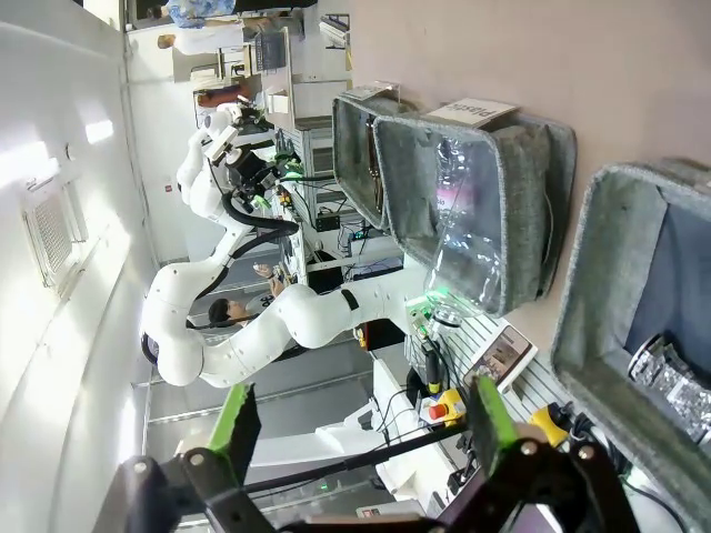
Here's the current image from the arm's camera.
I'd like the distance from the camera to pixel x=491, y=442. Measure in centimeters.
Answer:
10.4cm
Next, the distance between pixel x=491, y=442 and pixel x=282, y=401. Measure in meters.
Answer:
3.595m
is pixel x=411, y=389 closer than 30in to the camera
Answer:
no
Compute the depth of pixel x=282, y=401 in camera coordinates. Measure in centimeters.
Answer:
345.5cm
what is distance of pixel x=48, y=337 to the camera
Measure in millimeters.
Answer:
2020mm
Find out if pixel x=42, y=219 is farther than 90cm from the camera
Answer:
yes
